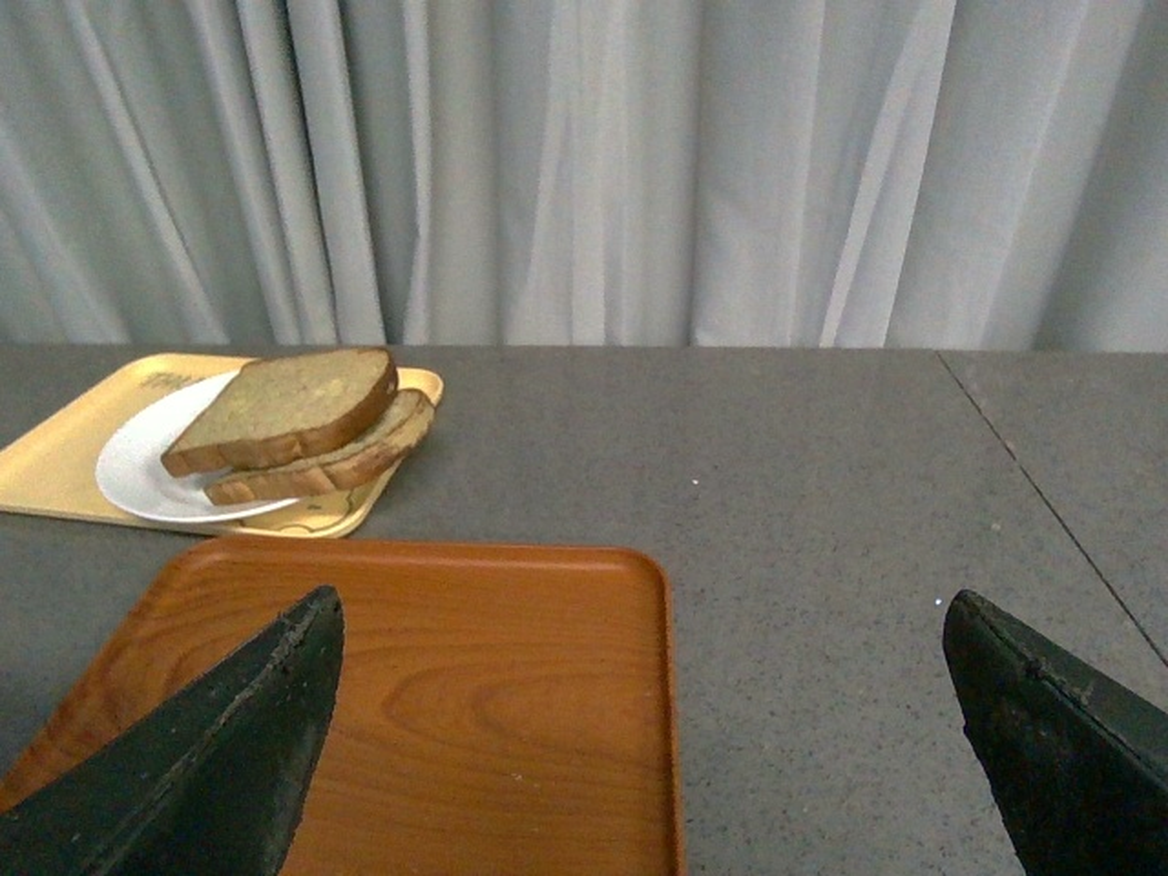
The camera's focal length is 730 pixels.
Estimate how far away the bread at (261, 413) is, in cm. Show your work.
Physical size ≈ 13.1 cm
Edge pixels: (190, 424), (391, 395)
Size in pixels = sqrt((391 - 190)^2 + (424 - 395)^2) = 203 px
Distance from the camera = focal length * physical size / size in pixels = 730 * 13.1 / 203 = 47.1 cm
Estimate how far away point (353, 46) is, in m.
0.57
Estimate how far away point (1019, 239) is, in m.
0.62
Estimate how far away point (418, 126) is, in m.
0.59
